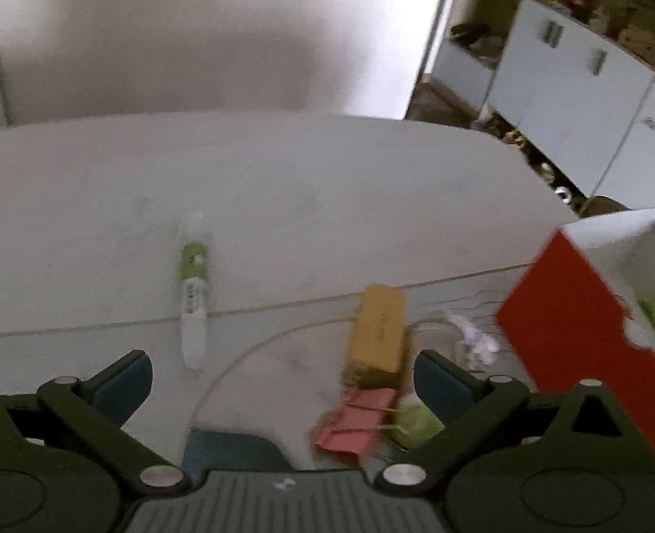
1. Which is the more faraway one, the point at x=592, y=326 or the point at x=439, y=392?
point at x=592, y=326
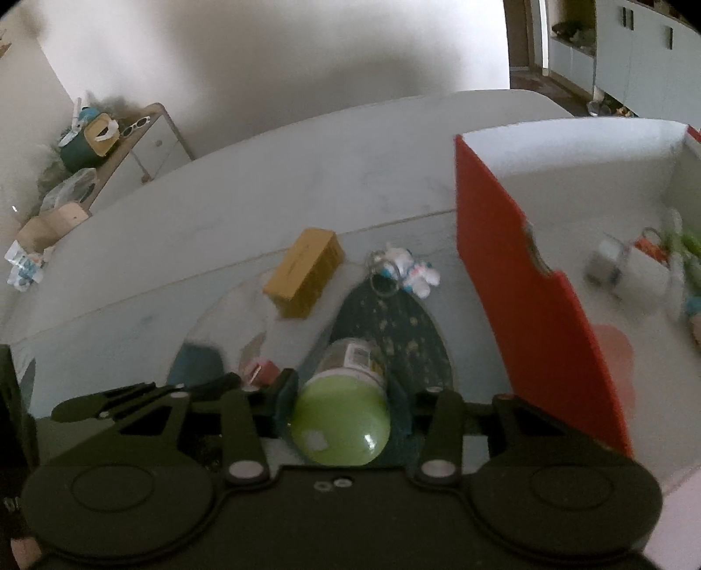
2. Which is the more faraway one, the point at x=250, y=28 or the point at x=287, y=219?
point at x=250, y=28
